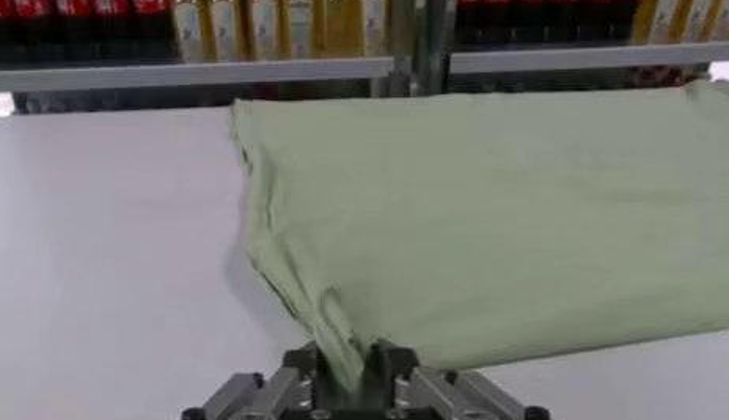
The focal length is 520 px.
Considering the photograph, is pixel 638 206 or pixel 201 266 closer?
pixel 201 266

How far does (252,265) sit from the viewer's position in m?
0.31

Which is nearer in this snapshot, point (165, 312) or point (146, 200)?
point (165, 312)

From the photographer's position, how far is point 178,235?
0.33 meters

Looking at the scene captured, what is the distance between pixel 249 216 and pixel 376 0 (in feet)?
2.67

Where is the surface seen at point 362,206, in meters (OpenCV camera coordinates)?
(-0.003, -0.002, 0.369)

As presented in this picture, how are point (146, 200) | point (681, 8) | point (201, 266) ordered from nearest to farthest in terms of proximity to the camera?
point (201, 266) → point (146, 200) → point (681, 8)

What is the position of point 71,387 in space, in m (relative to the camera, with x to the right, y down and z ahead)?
(-0.133, 0.080, 0.219)

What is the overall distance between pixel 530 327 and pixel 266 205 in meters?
0.19

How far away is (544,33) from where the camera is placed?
1.15 m

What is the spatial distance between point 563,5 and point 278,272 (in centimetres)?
104.9

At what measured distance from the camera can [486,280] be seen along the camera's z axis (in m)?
0.30

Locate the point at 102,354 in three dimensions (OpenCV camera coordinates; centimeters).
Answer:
(-12.8, 7.0, 23.8)

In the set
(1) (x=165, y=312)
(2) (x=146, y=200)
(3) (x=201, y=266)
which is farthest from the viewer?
(2) (x=146, y=200)

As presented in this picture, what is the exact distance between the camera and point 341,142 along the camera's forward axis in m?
0.46

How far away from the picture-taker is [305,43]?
1.05 m

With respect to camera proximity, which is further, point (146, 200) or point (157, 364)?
point (146, 200)

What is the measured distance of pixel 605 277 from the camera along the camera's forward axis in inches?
12.17

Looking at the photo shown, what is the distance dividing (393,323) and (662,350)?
131mm

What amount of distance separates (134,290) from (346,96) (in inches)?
43.47

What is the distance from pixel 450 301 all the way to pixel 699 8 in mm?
1202

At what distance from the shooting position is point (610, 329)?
0.27 meters

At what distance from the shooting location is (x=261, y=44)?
1.03 meters
